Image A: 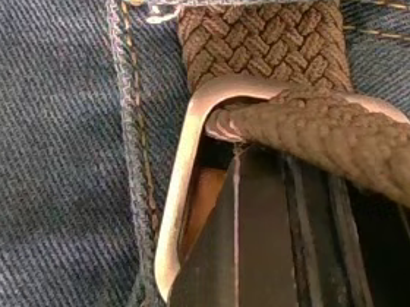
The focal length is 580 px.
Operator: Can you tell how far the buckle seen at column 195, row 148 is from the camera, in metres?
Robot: 0.094 meters
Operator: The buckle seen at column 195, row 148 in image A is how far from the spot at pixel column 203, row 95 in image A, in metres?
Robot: 0.009 meters
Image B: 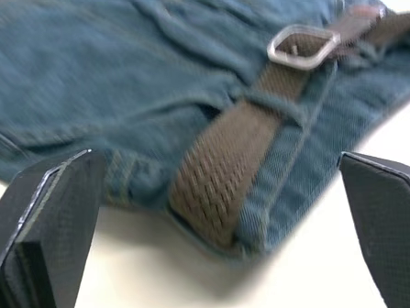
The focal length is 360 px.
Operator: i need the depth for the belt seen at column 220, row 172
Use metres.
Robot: 0.179 meters
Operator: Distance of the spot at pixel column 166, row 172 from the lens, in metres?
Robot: 0.184 meters
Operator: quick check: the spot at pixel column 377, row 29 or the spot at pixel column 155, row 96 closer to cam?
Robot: The spot at pixel column 155, row 96
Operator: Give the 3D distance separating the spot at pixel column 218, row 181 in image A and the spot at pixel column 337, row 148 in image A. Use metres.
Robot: 0.033 meters
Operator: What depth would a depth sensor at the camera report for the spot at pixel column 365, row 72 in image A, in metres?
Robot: 0.104 meters
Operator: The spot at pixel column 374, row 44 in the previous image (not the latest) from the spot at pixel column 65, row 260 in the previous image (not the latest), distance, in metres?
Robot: 0.068 meters
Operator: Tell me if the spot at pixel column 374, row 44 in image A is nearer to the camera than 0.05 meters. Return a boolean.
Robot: False
